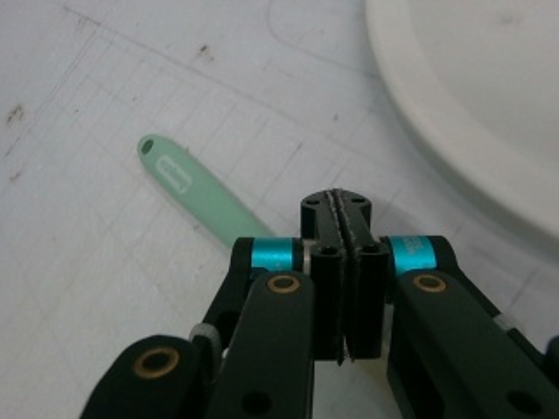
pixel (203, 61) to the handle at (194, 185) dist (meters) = 0.069
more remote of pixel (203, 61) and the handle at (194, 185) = pixel (203, 61)
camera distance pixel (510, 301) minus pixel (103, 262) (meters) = -0.074
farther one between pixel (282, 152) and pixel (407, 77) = pixel (282, 152)
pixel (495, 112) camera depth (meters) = 0.090
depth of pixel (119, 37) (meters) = 0.219
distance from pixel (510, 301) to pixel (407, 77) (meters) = 0.064
